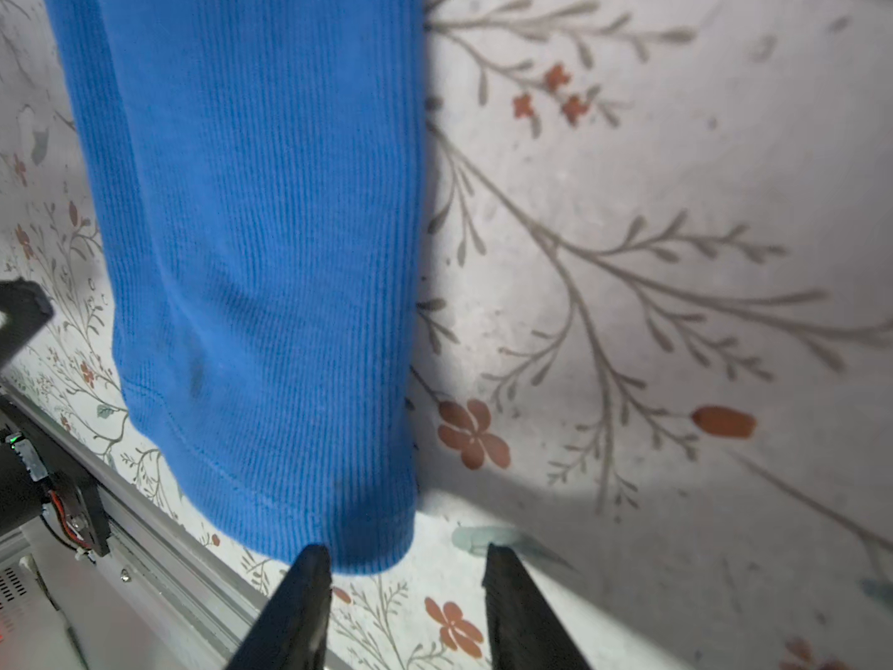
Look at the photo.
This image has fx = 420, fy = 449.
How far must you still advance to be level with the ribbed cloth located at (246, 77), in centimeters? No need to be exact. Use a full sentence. The axial distance from the jaws to the ribbed cloth located at (246, 77) is 4 cm.
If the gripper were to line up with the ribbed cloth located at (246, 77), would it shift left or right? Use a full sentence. The ribbed cloth located at (246, 77) lies to the gripper's left.
